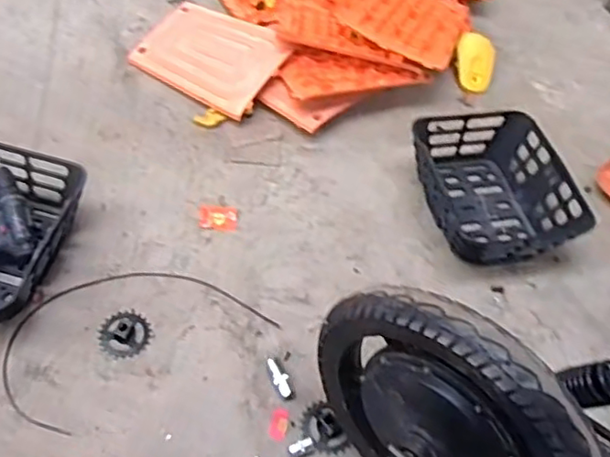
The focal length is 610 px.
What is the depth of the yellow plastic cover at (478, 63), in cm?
147.0
